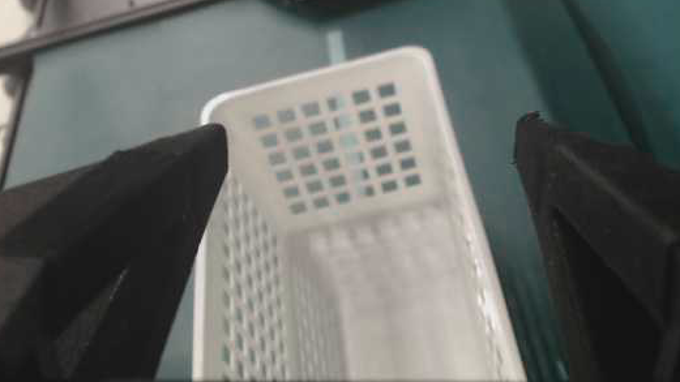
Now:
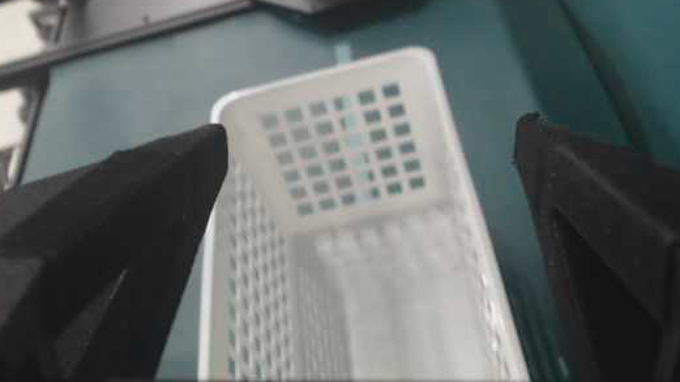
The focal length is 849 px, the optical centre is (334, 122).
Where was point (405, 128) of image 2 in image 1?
[400, 127]
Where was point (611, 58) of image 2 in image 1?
[610, 47]
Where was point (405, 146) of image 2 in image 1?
[400, 145]
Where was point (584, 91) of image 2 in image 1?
[582, 83]
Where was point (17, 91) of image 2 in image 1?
[1, 78]
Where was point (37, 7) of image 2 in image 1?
out of view
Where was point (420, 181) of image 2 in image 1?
[416, 179]
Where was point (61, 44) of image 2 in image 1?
[44, 30]
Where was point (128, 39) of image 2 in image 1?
[113, 25]
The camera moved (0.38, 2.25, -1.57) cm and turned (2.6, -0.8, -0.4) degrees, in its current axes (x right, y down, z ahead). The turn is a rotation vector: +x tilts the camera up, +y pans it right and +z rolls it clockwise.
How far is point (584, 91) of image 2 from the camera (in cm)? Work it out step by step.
Match in image 1: (582, 83)
Lens distortion: small
Corrected for the turn = (582, 83) rotated by (-2.6, 0.8, 0.4) degrees = (595, 123)
Shift in y = 123 - 91 = 32 px
Pixels from centre = 123 - 122 = 1 px
Depth = (focal length * move down - pixels from centre * move ahead) / shift = (849 * 2.25 - 1 * (-1.57)) / 32 = (1910.25 - (-1.57)) / 32 = 1911.82 / 32 = 59.7 cm
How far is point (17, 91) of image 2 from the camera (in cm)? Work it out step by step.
Match in image 1: (1, 78)
Lens distortion: small
Corrected for the turn = (1, 78) rotated by (-2.6, 0.8, 0.4) degrees = (15, 114)
Shift in y = 114 - 91 = 23 px
Pixels from centre = 114 - 122 = -8 px
Depth = (focal length * move down - pixels from centre * move ahead) / shift = (849 * 2.25 - (-8) * (-1.57)) / 23 = (1910.25 - 12.56) / 23 = 1897.69 / 23 = 82.5 cm
